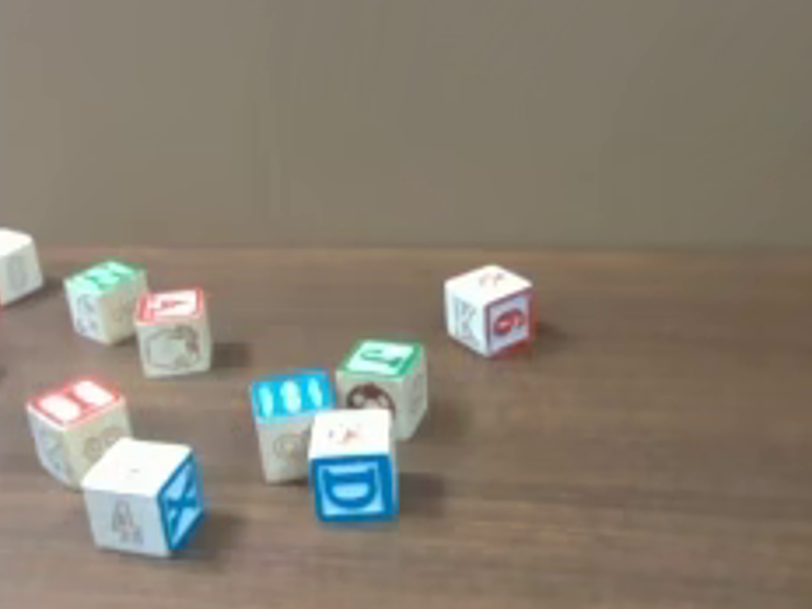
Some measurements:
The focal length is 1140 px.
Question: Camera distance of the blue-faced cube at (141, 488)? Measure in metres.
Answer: approximately 0.396 metres

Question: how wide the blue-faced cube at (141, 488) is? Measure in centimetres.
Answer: approximately 4.0 centimetres

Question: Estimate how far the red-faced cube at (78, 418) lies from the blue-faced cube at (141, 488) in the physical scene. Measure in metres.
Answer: approximately 0.058 metres

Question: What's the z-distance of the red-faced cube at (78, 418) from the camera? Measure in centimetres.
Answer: approximately 43.7 centimetres

